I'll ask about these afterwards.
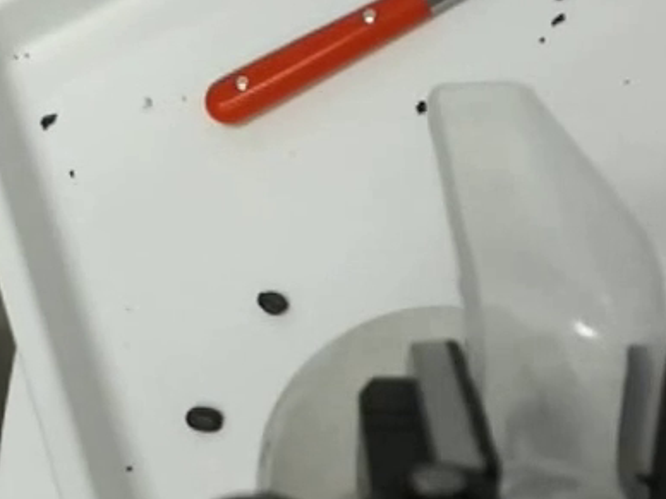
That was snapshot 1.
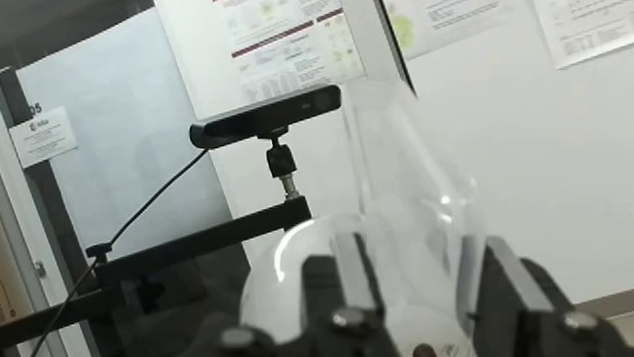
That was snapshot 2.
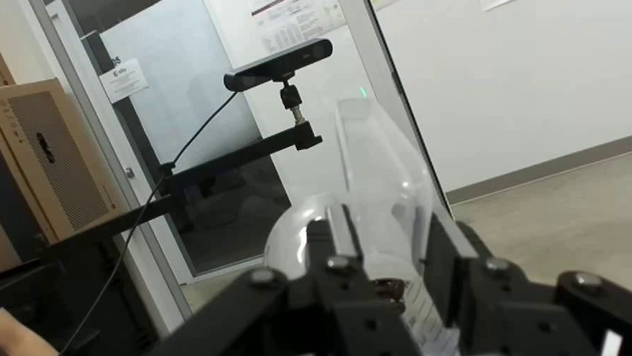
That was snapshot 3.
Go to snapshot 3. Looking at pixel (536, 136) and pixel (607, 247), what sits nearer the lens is pixel (607, 247).
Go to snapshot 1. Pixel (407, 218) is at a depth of 42.8 cm.
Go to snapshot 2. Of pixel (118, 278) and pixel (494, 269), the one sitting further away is pixel (118, 278).
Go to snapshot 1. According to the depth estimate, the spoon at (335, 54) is 44.4 cm from the camera.
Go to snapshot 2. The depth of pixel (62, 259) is 354.4 cm.
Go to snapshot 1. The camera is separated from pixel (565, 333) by 16.9 cm.
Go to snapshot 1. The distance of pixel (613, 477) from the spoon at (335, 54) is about 29.7 cm.
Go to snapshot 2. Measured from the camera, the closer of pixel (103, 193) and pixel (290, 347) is pixel (290, 347).
